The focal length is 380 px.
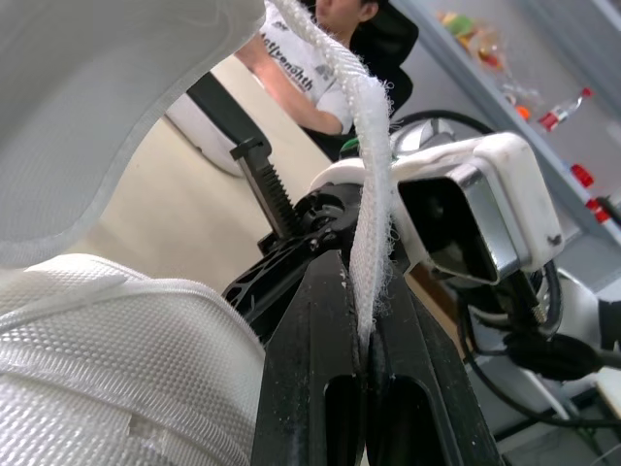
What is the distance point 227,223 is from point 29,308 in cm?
18.0

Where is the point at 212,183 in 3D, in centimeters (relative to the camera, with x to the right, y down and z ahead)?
(-7.4, -3.7, 28.5)

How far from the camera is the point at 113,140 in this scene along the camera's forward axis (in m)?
0.12

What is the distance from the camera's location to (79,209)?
0.12 meters

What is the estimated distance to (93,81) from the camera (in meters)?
0.11

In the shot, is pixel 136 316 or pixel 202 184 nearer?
pixel 136 316

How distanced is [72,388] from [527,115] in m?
1.43

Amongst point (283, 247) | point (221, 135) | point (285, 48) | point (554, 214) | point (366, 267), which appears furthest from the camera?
point (285, 48)

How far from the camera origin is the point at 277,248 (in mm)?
180

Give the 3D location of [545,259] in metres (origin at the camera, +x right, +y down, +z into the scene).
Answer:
(0.074, 0.009, 0.120)

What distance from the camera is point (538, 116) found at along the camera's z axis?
1.24m

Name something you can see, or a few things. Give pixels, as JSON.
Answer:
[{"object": "shelf", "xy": [505, 73]}]

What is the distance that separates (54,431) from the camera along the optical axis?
0.07m

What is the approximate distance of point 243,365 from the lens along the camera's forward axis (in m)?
0.11

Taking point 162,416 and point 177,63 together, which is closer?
point 162,416

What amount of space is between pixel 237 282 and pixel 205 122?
0.607 ft

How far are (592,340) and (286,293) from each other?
26.6cm

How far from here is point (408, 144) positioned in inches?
7.00
